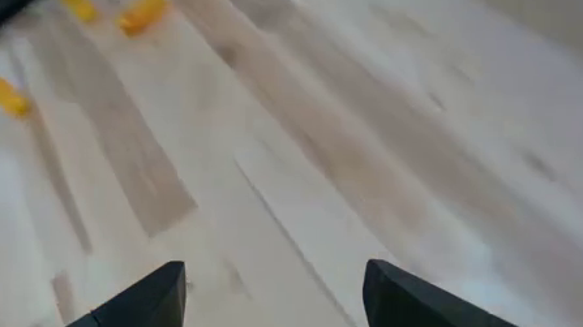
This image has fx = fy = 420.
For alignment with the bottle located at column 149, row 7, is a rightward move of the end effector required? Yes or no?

No

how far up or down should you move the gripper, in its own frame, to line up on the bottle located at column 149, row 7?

Up by 0.097 m

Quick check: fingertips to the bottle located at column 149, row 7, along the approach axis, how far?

0.377 m

